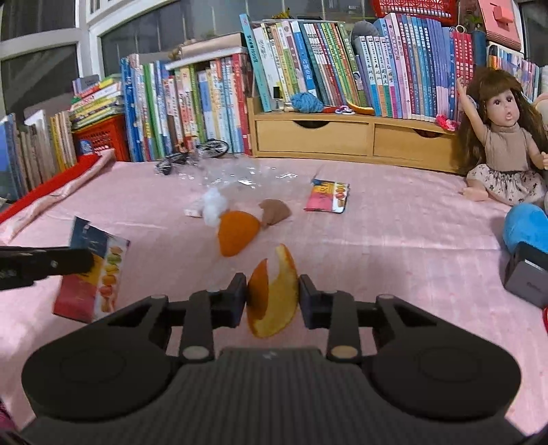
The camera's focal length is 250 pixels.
Of pixel [69, 159] and the small packet @ [327, 197], the one in front from the camera's view is the small packet @ [327, 197].
Measured from the camera, the pink bed @ [394, 240] is 10 in away.
Between the orange peel @ [236, 231] and the snack wrapper @ [94, 270], the one closer to the camera is the snack wrapper.
The distance from the camera to pixel [163, 196] comes out to 16 in.
Of pixel [249, 234] and pixel [155, 83], the one with the larger depth is pixel [155, 83].
